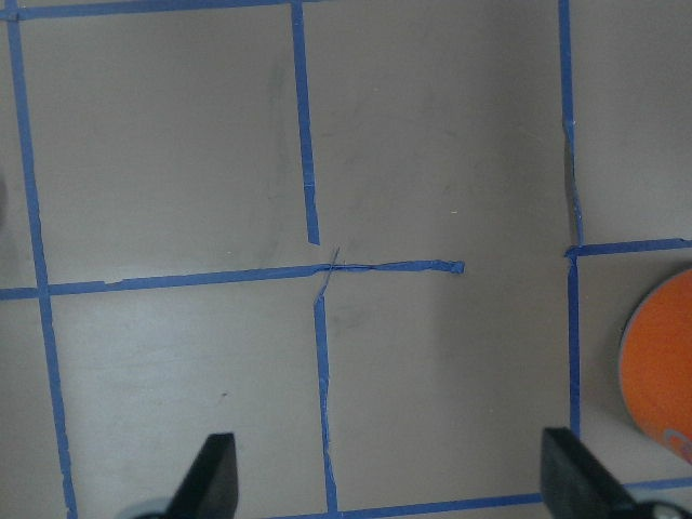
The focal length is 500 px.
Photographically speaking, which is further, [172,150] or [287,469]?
[287,469]

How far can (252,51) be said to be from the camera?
0.435 metres

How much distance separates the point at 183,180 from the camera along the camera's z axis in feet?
1.448

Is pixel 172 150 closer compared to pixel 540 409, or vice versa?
pixel 172 150

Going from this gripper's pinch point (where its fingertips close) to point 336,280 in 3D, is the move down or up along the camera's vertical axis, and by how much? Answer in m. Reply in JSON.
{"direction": "up", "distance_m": 0.040}

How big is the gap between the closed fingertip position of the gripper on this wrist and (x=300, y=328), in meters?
0.301

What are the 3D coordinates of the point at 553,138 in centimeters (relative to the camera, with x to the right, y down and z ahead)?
(18.5, -11.0, 45.2)

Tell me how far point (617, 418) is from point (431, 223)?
259mm

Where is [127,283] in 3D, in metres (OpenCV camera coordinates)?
(-0.196, 0.020, 0.447)

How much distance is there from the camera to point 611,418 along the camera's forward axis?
0.476 m

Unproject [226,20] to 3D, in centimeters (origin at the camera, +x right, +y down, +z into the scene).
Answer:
(-10.4, -20.8, 43.2)

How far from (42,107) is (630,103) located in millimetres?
519

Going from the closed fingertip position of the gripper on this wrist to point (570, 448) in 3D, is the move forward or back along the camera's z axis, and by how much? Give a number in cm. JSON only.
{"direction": "back", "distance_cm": 3.0}

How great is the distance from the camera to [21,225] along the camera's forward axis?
17.29 inches

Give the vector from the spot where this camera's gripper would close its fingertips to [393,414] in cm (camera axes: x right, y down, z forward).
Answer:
(3.0, 8.5, 30.7)

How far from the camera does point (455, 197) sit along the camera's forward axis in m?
0.452

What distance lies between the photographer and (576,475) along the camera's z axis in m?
0.122

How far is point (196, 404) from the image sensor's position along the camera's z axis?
1.505 feet

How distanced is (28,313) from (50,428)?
108 millimetres

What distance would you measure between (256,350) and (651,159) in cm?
40.0

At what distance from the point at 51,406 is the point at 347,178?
13.29 inches

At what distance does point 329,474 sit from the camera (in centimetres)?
46.9

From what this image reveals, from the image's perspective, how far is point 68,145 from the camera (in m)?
0.435

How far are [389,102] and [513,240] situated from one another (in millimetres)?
167
